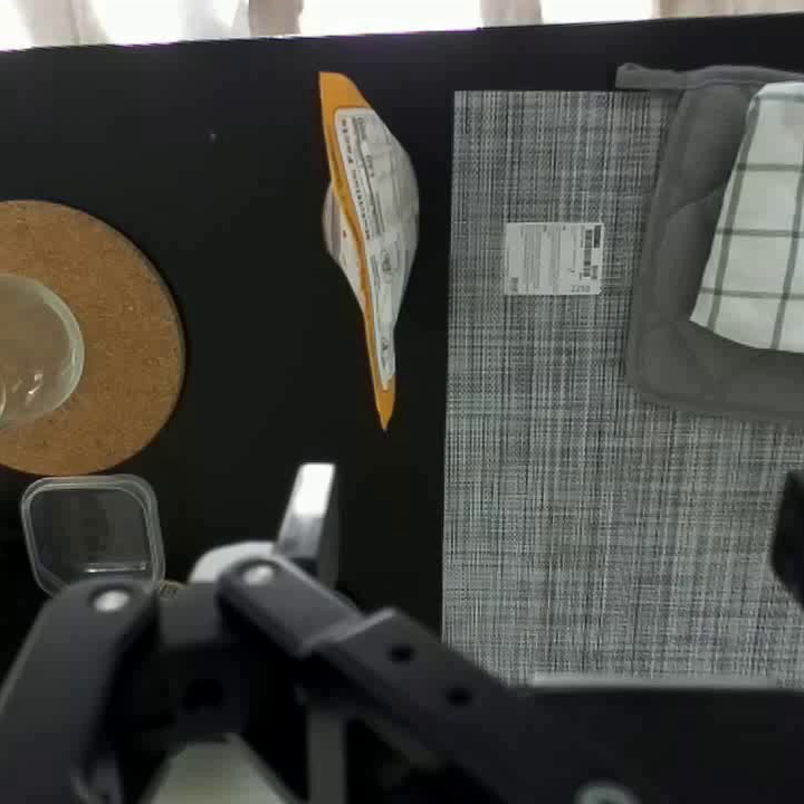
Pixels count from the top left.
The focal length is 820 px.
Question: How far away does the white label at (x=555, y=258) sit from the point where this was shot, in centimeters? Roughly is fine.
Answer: 51 cm

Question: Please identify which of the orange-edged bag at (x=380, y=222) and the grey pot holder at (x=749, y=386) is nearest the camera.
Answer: The orange-edged bag

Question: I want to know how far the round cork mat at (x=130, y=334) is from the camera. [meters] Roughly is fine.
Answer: 0.53 m

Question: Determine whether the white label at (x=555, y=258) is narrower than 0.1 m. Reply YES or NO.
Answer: YES

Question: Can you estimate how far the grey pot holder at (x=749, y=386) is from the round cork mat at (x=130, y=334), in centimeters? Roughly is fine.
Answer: 40 cm

